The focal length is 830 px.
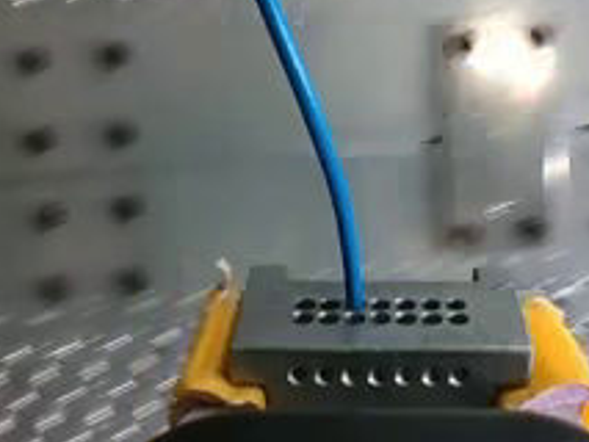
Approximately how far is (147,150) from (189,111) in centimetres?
2.3

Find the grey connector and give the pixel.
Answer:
(380, 327)

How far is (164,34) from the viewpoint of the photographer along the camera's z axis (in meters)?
0.33

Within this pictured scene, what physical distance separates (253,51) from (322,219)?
0.07 m

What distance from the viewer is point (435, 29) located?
33.6 centimetres

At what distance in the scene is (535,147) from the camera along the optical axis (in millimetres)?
347

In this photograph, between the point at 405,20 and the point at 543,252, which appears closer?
the point at 405,20

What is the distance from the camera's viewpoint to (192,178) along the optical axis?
1.129 feet

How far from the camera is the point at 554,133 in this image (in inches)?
13.65

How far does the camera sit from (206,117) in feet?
1.11

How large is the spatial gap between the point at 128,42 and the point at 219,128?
0.05 metres

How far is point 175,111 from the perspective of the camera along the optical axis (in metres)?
0.34

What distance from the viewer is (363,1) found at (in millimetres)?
332

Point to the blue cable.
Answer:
(291,67)

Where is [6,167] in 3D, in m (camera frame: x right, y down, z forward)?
(-0.112, -0.021, 0.338)

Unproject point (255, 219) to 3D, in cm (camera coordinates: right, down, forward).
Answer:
(-1.6, -0.1, 35.0)

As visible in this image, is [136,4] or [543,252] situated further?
[543,252]

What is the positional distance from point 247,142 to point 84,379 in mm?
121
